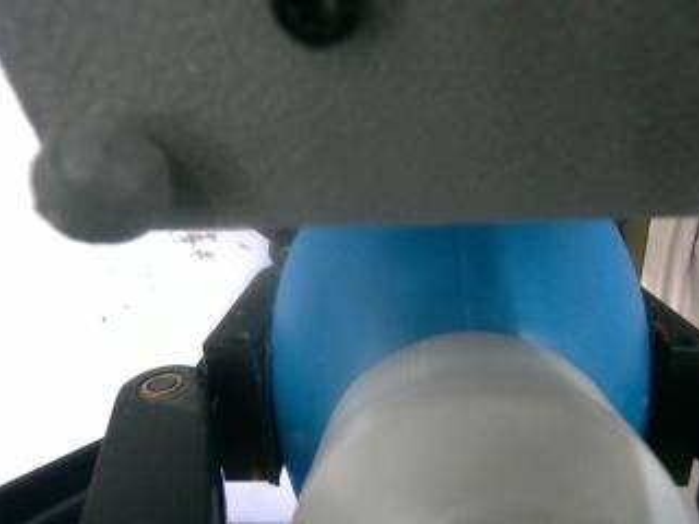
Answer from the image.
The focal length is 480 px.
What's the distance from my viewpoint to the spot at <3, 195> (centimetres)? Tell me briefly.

Maybe 31.0 cm.

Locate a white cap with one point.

<486, 435>

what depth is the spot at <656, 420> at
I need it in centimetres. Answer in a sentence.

The camera is 7.2 cm from the spot at <656, 420>.

